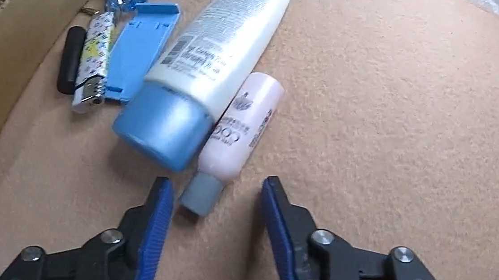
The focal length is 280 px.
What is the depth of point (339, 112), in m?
0.138
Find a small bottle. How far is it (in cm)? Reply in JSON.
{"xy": [241, 126], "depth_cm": 12.1}
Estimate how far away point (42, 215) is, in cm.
13.4
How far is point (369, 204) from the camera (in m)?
0.114
